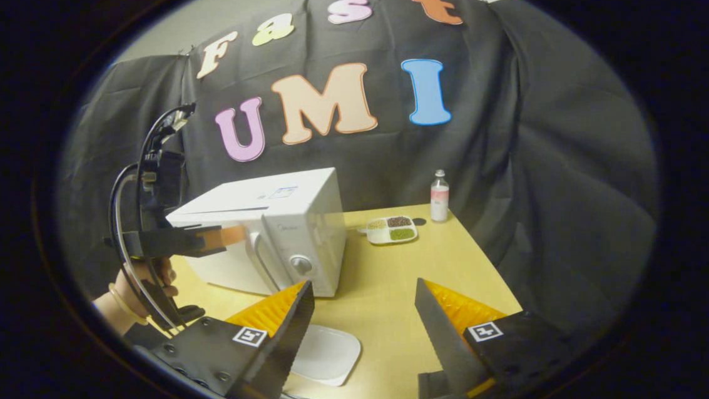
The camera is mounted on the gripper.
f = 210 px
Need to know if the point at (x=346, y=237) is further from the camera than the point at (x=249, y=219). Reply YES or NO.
YES

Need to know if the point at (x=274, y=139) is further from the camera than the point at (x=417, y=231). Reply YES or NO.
YES

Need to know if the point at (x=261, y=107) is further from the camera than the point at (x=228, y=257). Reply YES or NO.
YES

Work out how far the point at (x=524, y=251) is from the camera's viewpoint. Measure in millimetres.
605 millimeters

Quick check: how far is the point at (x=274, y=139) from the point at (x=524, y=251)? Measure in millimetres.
1176 millimeters

